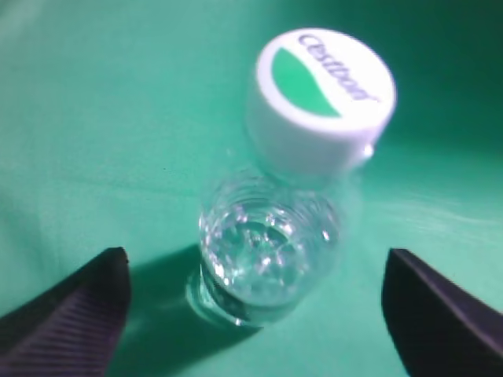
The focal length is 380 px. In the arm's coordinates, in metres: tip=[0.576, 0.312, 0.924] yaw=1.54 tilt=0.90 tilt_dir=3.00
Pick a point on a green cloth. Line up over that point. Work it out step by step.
Green cloth: pixel (103, 118)
Where the gripper would land: (230, 335)
Gap right in the image ≈ -0.096 m
Gap up in the image ≈ 0.142 m
Image right, in the arm's axes = (cos(yaw), sin(yaw)) = (cos(1.54), sin(1.54)) = (0.031, 1.000)
Image up, in the arm's axes = (-sin(yaw), cos(yaw)) = (-1.000, 0.031)
Move = gap right * image right + gap up * image up = -0.096 * (0.031, 1.000) + 0.142 * (-1.000, 0.031) = (-0.145, -0.092) m
Goal = tip + move = (0.576, 0.312) + (-0.145, -0.092) = (0.431, 0.220) m
Distance to move = sqrt((-0.145)^2 + (-0.092)^2) = 0.172 m
Lined up before the move (within 0.02 m)? 0.172 >= 0.02, so no
